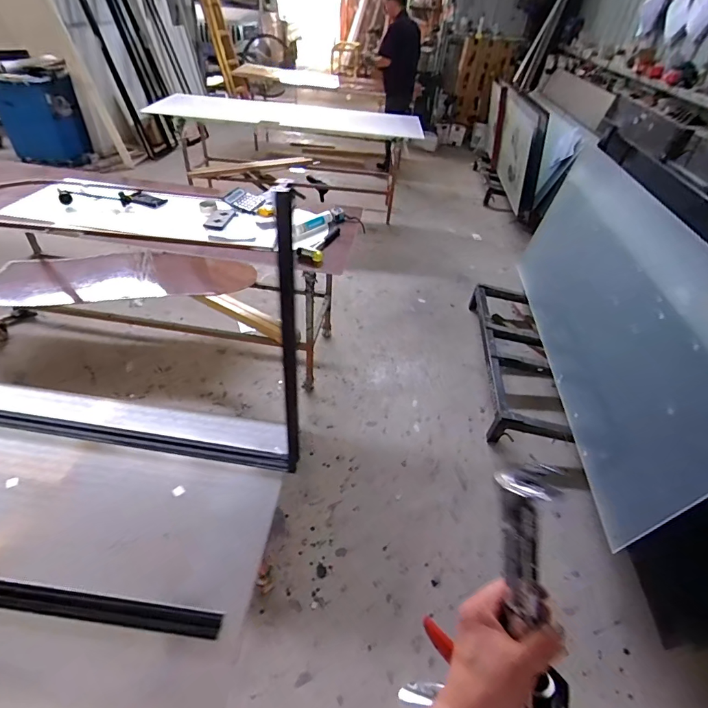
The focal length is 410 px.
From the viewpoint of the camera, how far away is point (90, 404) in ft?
3.185

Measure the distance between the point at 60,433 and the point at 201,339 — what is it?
56.95 inches

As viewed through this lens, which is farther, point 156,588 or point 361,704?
point 361,704

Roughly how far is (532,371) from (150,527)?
2034 millimetres

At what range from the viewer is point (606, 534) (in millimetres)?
1691

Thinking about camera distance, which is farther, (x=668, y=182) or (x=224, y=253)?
(x=668, y=182)

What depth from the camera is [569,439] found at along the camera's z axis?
1907 mm

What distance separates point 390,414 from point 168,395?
1.191 metres

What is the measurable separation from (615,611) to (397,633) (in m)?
0.791

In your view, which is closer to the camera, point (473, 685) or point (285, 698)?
point (473, 685)

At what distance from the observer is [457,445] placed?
6.528ft

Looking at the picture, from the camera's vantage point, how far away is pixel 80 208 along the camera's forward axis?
187.1 cm

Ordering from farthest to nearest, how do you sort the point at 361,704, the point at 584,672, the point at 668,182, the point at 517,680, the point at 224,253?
1. the point at 668,182
2. the point at 224,253
3. the point at 584,672
4. the point at 361,704
5. the point at 517,680

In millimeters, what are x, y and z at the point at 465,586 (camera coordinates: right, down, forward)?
(410, 855, 1506)

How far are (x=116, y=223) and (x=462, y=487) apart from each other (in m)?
1.935

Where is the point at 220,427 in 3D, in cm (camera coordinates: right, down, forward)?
(-30.6, 16.8, 93.8)

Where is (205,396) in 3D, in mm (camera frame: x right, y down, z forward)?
(-799, 231, 2201)

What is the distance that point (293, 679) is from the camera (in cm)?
129.6

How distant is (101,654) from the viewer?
637mm

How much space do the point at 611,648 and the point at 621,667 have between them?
5.1 cm

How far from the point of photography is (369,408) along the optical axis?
2222 mm

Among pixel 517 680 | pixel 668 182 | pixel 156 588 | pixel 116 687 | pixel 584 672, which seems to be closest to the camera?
pixel 517 680

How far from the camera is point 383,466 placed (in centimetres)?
190.0
